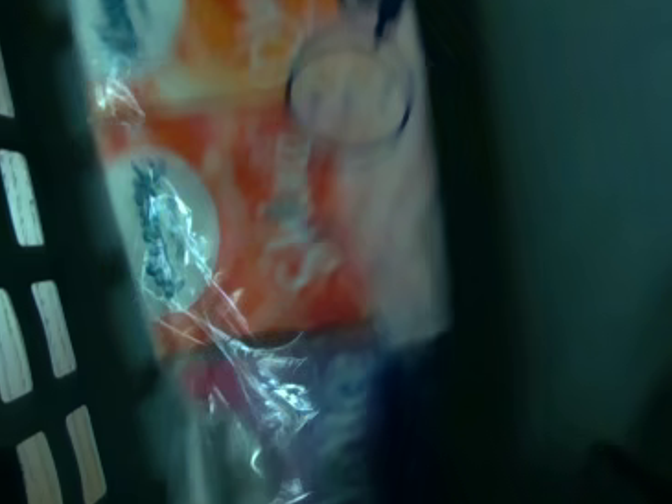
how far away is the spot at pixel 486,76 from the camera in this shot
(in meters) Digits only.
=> 0.177
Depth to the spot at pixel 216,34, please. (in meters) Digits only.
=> 0.131
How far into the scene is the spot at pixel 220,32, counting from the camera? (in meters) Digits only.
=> 0.131
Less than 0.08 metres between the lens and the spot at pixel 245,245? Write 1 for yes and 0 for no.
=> 0
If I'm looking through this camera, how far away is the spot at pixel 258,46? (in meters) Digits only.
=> 0.131
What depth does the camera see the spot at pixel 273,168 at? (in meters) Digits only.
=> 0.132
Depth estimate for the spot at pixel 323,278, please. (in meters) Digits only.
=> 0.132
